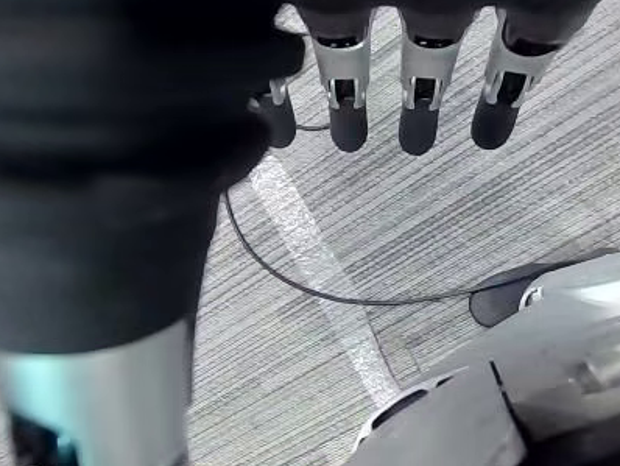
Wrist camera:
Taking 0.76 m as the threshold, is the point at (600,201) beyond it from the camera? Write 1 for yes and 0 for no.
0
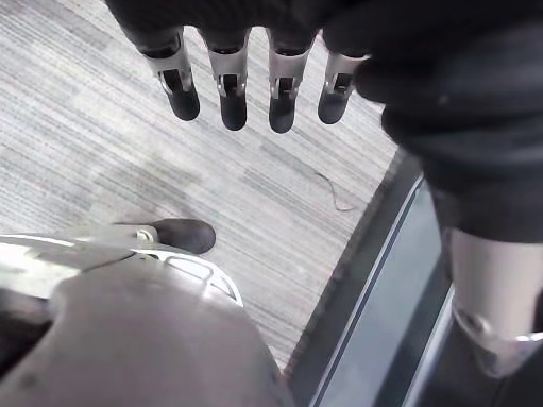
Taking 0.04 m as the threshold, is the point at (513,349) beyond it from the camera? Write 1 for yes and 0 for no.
1
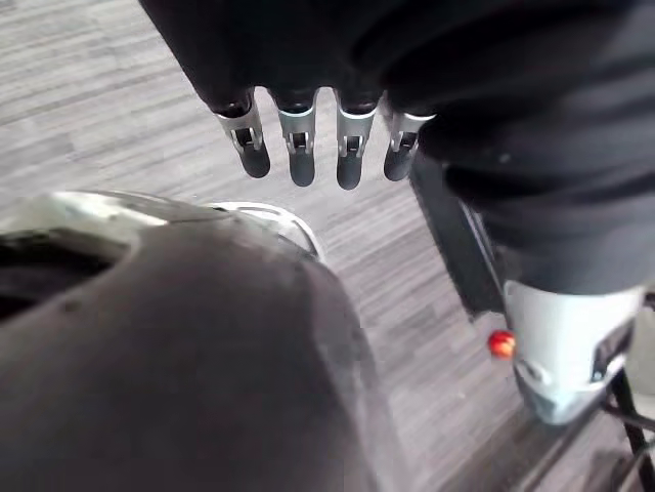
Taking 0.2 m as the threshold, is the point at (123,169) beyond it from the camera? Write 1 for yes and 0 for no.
1
